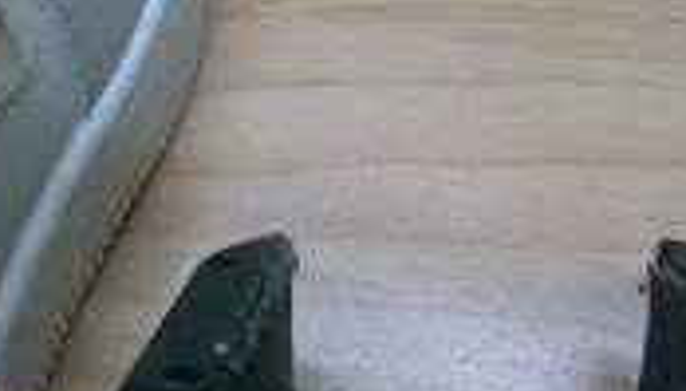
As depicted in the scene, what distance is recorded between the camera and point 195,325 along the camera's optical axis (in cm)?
7.7

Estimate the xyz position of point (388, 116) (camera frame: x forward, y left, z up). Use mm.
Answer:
(134, -7, 12)

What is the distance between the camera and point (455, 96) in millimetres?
136

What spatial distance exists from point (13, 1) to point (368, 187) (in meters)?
0.053

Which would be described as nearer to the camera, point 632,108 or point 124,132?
point 124,132

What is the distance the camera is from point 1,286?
3.61 inches

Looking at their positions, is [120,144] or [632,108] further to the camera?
[632,108]

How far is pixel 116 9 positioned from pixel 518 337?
0.067 metres

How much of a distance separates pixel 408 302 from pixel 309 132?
3.3 centimetres

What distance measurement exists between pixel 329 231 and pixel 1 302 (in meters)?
0.046

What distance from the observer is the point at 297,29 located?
146 mm

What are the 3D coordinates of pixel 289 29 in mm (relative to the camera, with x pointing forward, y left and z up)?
(146, 8, 27)

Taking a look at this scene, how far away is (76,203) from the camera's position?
4.06 inches

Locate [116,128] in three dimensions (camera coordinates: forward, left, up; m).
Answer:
(0.110, 0.028, 0.008)

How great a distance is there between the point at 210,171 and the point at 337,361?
36 mm

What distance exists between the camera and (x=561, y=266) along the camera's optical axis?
0.117m

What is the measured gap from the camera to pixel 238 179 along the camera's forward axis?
128mm

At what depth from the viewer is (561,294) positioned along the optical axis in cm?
11.5

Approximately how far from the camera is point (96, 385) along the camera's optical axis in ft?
0.359

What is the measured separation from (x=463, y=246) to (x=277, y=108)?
3.7cm
